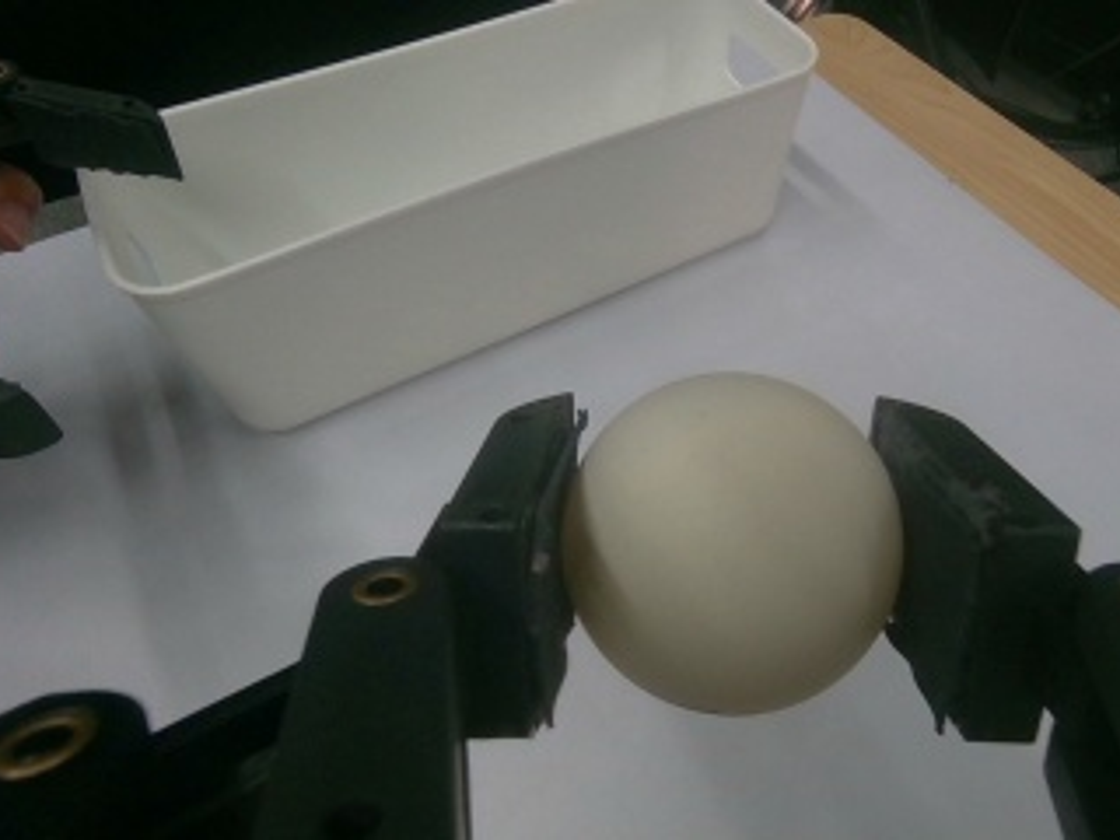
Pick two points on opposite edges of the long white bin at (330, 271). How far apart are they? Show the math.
Actual size ≈ 12.6 cm
Edges: (413, 46), (530, 327)
Apparent size = √((530 − 413)² + (327 − 46)²) = 304 px
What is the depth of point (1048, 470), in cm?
31.2
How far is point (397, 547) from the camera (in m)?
0.29
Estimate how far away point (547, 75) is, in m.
0.36
